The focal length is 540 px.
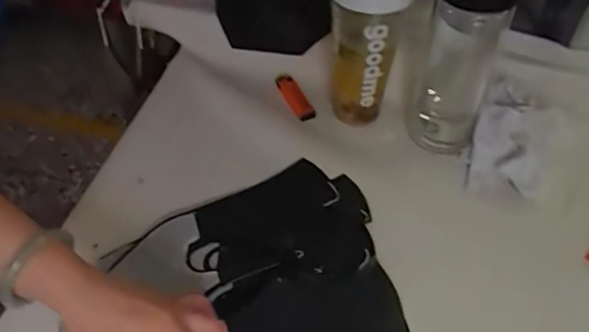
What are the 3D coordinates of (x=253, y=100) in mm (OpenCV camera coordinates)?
(-53, -85, 701)

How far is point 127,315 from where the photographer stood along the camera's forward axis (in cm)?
39.5

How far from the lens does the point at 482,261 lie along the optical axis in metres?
0.533

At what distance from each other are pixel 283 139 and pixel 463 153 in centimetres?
21.2

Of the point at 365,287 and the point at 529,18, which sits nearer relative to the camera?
the point at 365,287

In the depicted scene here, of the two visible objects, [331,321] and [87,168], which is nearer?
[331,321]

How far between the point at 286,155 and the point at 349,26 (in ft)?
0.541

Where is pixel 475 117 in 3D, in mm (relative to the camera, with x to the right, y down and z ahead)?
(210, -56, 630)

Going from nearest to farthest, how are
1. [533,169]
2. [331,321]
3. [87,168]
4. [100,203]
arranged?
[331,321]
[533,169]
[100,203]
[87,168]

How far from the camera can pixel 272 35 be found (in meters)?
0.705

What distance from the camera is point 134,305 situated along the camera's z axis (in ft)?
1.308

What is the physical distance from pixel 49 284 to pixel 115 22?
500 mm

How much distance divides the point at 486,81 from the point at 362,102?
0.157 m

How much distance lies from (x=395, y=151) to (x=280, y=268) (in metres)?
0.217

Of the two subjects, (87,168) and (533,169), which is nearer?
(533,169)

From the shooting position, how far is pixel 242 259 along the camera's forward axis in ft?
1.713

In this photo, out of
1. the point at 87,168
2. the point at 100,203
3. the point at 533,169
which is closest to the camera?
the point at 533,169

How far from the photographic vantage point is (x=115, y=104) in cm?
171.7

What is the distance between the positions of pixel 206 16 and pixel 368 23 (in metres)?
0.290

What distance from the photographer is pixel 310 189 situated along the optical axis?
59.2cm

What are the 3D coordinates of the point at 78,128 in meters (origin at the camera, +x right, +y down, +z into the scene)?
(-0.675, -0.117, 1.676)

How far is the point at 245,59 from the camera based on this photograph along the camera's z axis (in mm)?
727

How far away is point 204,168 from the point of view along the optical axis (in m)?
0.623
